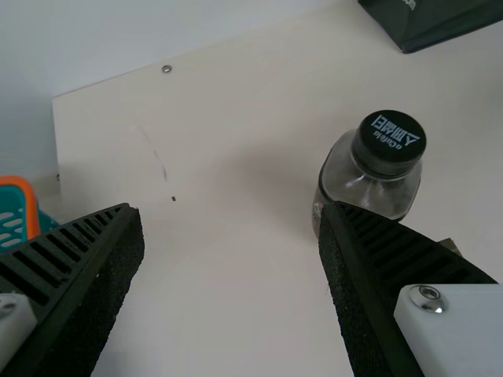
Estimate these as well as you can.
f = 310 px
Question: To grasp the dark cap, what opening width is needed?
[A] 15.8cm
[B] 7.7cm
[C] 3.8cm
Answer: C

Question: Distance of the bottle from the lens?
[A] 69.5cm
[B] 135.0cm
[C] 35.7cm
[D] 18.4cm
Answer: D

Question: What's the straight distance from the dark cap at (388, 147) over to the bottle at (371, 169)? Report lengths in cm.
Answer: 1.6cm

